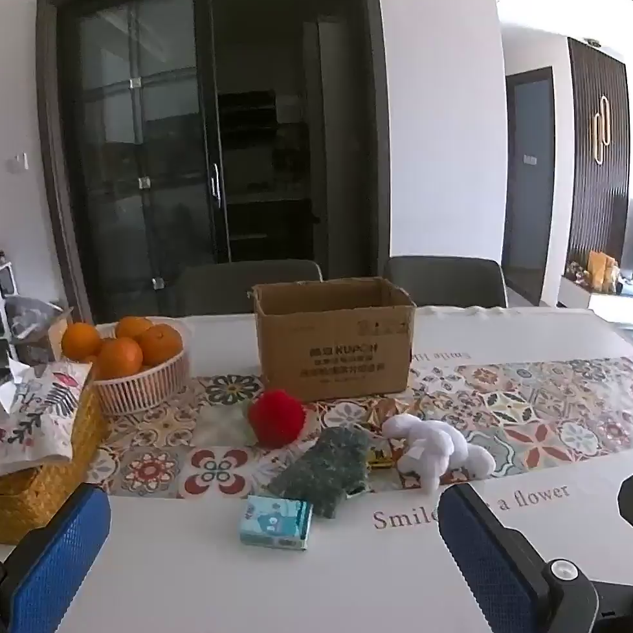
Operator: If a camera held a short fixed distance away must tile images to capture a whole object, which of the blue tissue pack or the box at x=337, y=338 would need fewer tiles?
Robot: the blue tissue pack
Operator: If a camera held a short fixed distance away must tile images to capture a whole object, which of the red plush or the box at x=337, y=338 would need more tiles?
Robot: the box
